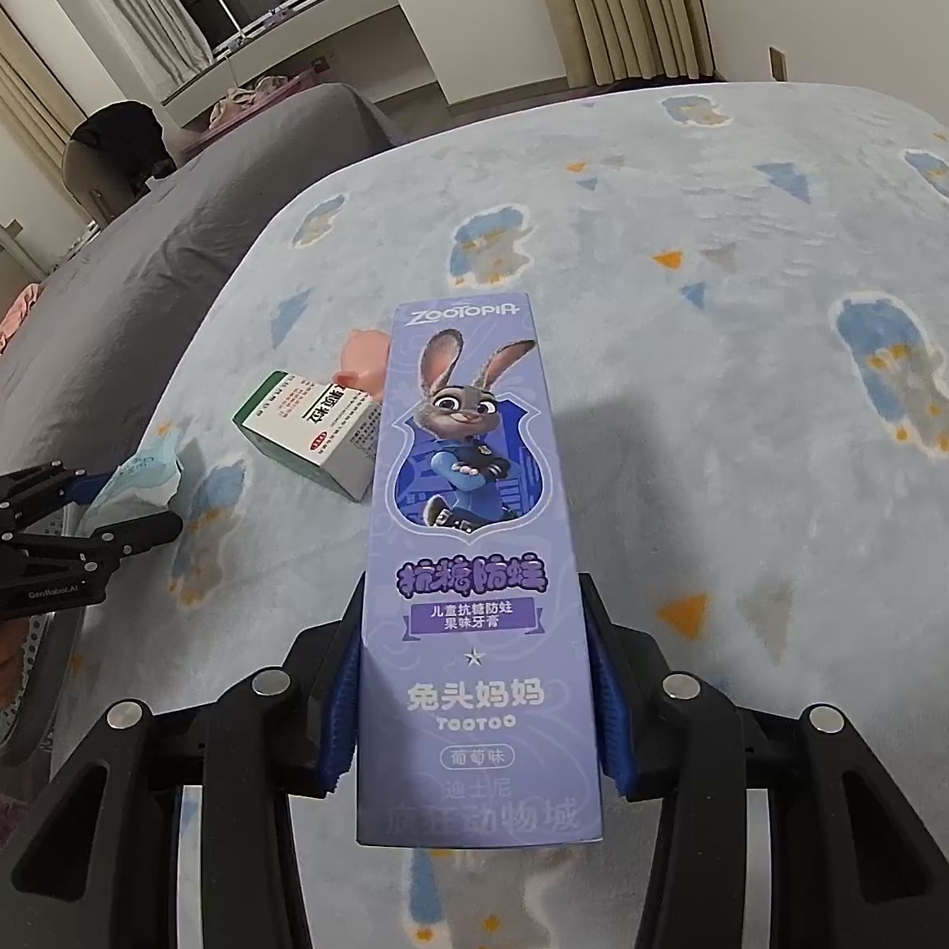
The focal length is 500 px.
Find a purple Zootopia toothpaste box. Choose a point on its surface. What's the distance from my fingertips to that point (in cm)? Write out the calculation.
Where the fingertips would meet: pixel (479, 612), depth ≈ 12.9 cm
Purple Zootopia toothpaste box: pixel (474, 685), depth ≈ 8.7 cm
Forward = object depth − fingertip depth = 8.7 − 12.9 = -4.2 cm
Right of the fingertips ≈ -0.1 cm
Down from the fingertips ≈ 0.3 cm
Straight-line distance = √(forward² + right² + down²) = √((-4.2)² + (-0.1)² + 0.3²) = 4.2 cm
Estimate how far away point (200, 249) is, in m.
0.631
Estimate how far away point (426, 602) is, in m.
0.097
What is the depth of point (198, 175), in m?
0.797
